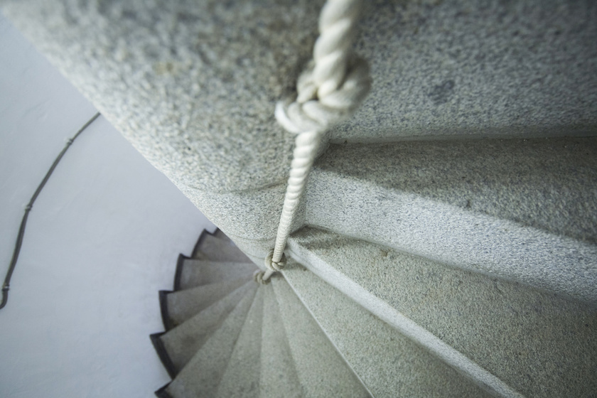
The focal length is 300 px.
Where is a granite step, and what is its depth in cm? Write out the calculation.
Pixel: (197, 330)
Opposite edges: (163, 362), (252, 281)
Size in pixels = √((252 − 163)² + (362 − 281)²) = 120 px
Real size ≈ 75.0 cm
Distance from the camera = focal length × real size ÷ size in pixels = 300 × 75.0 ÷ 120 = 187.5 cm
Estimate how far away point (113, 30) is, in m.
0.434
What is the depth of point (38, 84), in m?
1.321
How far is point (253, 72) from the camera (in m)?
0.476
